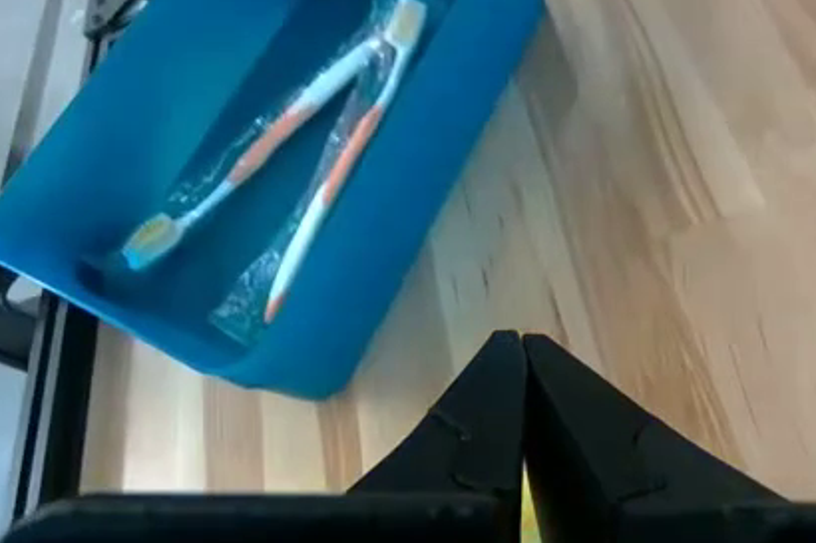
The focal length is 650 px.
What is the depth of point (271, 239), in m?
0.315
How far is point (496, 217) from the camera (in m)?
0.285
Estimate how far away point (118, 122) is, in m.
0.333
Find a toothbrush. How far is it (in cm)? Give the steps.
Position in the image: (160, 235)
Endpoints: (127, 261), (377, 51)
Span in the image = √((377 − 127)² + (261 − 51)²) = 326 px
Real span ≈ 16.6 cm
Depth = focal length × real span ÷ span in the image = 650 × 16.6 ÷ 326 = 33.1 cm
